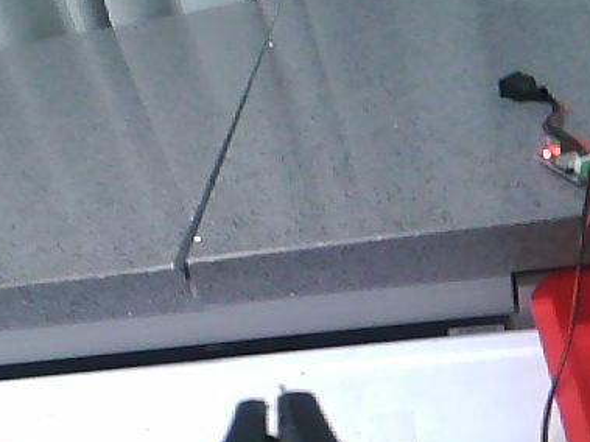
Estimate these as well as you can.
* **point (245, 170) observed depth:** 62.7 cm
* **point (568, 368) observed depth:** 46.0 cm
* **point (224, 139) observed depth:** 68.9 cm
* **point (246, 371) observed depth:** 56.3 cm
* **point (358, 165) observed depth:** 59.2 cm
* **point (427, 80) observed depth:** 70.5 cm
* **straight-line distance point (568, 368) to point (245, 170):** 29.3 cm
* **3D distance between point (53, 221) and point (246, 371):** 20.4 cm
